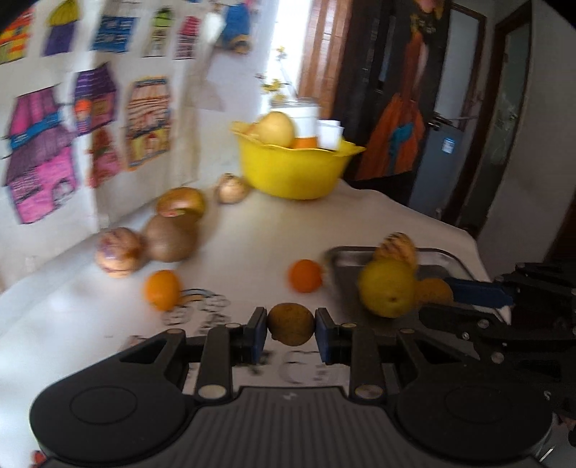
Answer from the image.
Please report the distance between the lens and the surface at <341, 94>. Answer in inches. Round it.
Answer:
21 inches
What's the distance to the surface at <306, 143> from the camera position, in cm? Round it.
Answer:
38 centimetres
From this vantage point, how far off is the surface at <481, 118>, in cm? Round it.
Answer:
162 centimetres
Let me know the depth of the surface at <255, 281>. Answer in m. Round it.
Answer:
0.26 metres
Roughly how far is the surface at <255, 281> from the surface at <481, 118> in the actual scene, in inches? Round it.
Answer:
95 inches
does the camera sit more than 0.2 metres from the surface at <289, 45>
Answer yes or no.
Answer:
Yes
